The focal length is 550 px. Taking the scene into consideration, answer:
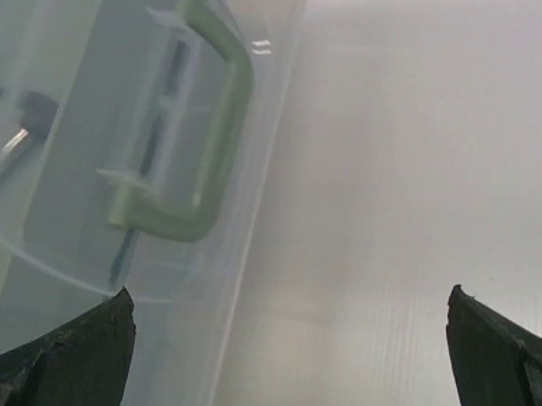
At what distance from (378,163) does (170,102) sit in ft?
0.744

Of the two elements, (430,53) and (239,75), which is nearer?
(239,75)

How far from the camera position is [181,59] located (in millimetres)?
305

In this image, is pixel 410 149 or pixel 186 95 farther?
pixel 410 149

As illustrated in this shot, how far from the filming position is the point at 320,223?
467 mm

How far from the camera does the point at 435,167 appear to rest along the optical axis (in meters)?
0.456

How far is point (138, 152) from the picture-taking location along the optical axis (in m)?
0.292

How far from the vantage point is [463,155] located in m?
0.453

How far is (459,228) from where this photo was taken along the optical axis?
0.433 metres

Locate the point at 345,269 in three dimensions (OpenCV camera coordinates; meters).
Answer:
(0.062, 0.055, 0.448)

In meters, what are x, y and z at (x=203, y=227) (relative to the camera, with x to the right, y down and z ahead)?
(-0.032, 0.012, 0.268)

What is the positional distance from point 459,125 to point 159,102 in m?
0.275

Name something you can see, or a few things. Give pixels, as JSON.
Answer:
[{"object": "lid", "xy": [266, 41]}]

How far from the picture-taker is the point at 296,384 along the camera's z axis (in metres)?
0.429

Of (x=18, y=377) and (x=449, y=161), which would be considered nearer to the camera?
(x=18, y=377)

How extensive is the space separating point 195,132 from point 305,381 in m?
0.235

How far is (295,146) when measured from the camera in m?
0.497

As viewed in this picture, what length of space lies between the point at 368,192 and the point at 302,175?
0.062 m
